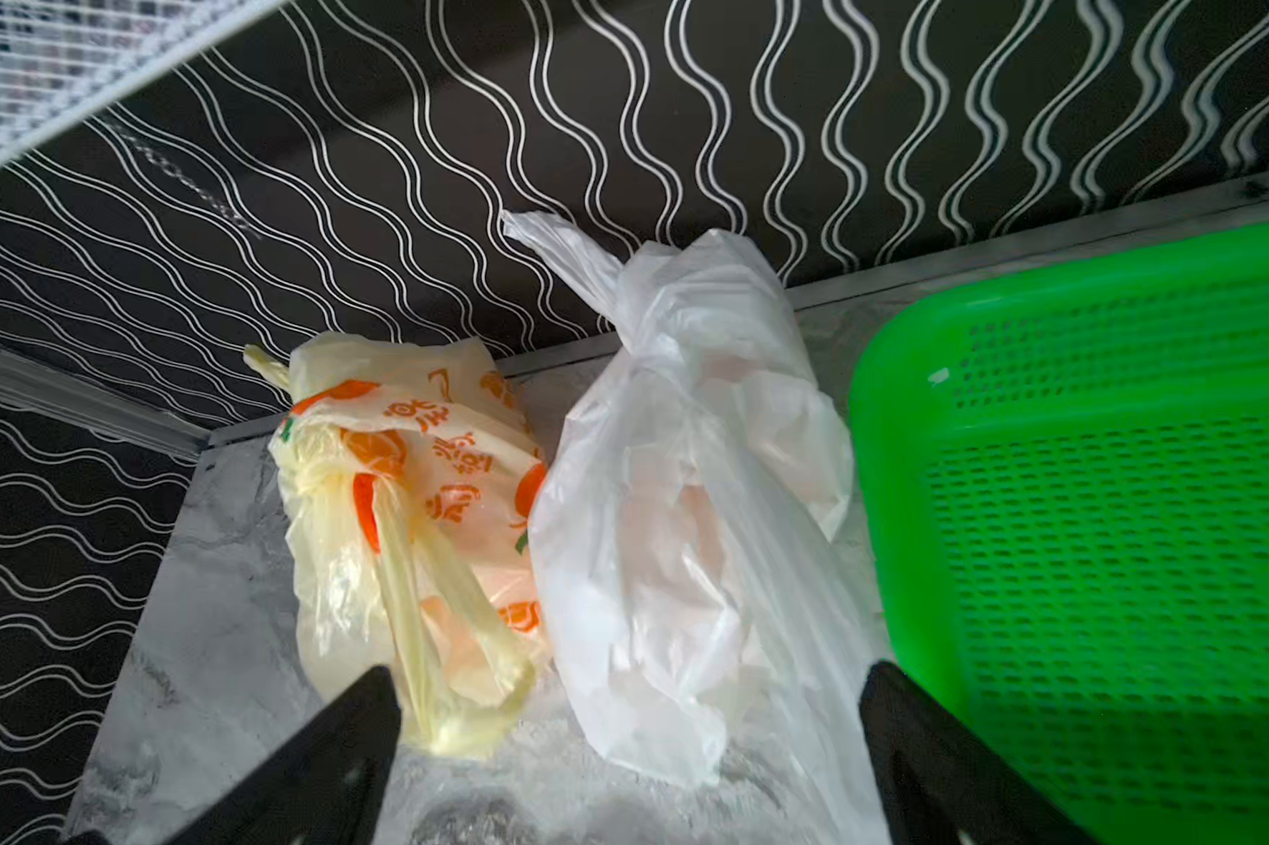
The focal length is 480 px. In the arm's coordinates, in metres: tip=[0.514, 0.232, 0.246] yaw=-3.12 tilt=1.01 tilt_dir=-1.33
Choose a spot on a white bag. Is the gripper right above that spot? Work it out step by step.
White bag: pixel (701, 612)
Spot straight below the gripper: (765, 704)
Error right in the picture ≈ -0.009 m
Error up in the picture ≈ 0.031 m
Picture right, in the arm's axes = (cos(yaw), sin(yaw)) = (cos(-3.12), sin(-3.12)) = (-1.000, -0.022)
Picture up, in the arm's axes = (-sin(yaw), cos(yaw)) = (0.022, -1.000)
Move = error right · picture right + error up · picture up = -0.009 · (-1.000, -0.022) + 0.031 · (0.022, -1.000) = (0.010, -0.031) m
Goal = tip + move = (0.514, 0.232) + (0.010, -0.031) = (0.524, 0.201) m
Distance to move = √(0.010² + (-0.031)²) = 0.033 m
Lined up (within 0.02 m)? 0.033 ≥ 0.02, so no
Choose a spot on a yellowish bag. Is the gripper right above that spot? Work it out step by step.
Yellowish bag: pixel (405, 451)
Spot straight below the gripper: (765, 704)
Error right in the picture ≈ -0.156 m
Error up in the picture ≈ 0.107 m
Picture right, in the arm's axes = (cos(yaw), sin(yaw)) = (cos(-3.12), sin(-3.12)) = (-1.000, -0.022)
Picture up, in the arm's axes = (-sin(yaw), cos(yaw)) = (0.022, -1.000)
Move = error right · picture right + error up · picture up = -0.156 · (-1.000, -0.022) + 0.107 · (0.022, -1.000) = (0.158, -0.104) m
Goal = tip + move = (0.514, 0.232) + (0.158, -0.104) = (0.672, 0.128) m
Distance to move = √(0.158² + (-0.104)²) = 0.189 m
Lined up (within 0.02 m)? 0.189 ≥ 0.02, so no
